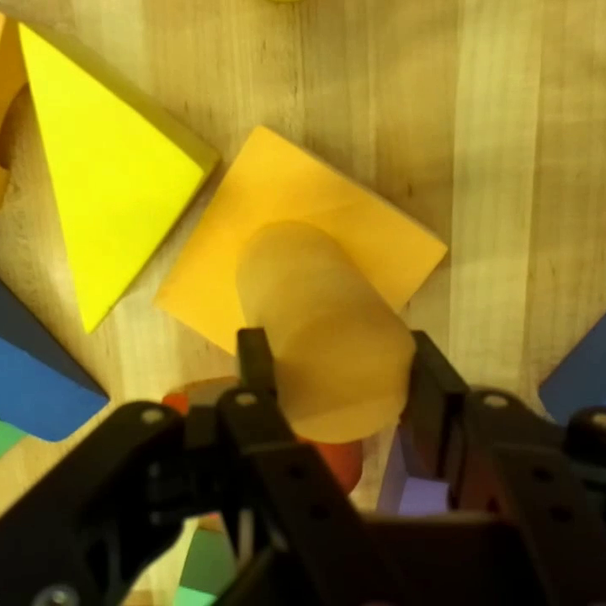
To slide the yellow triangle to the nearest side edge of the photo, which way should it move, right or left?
left
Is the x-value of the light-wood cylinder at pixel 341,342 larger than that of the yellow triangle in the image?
yes
